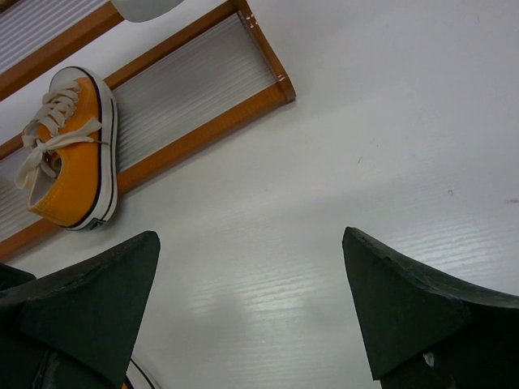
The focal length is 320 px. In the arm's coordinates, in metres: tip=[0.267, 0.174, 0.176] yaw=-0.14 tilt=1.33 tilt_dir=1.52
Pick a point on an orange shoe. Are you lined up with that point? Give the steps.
Orange shoe: at (69, 174)
Spot straight below the gripper: (320, 288)
Offset right in the picture ≈ -0.225 m
Offset up in the picture ≈ 0.114 m
Picture right, in the arm's axes = (cos(yaw), sin(yaw)) = (cos(-0.14), sin(-0.14)) = (0.990, -0.140)
Picture up, in the arm's axes = (-sin(yaw), cos(yaw)) = (0.140, 0.990)
Move = offset right * picture right + offset up * picture up = -0.225 * (0.990, -0.140) + 0.114 * (0.140, 0.990) = (-0.207, 0.144) m
New position = tip + move = (0.267, 0.174) + (-0.207, 0.144) = (0.060, 0.318) m
Distance to move = sqrt((-0.207)^2 + 0.144^2) = 0.252 m
Lined up (within 0.02 m)? 0.252 >= 0.02, so no
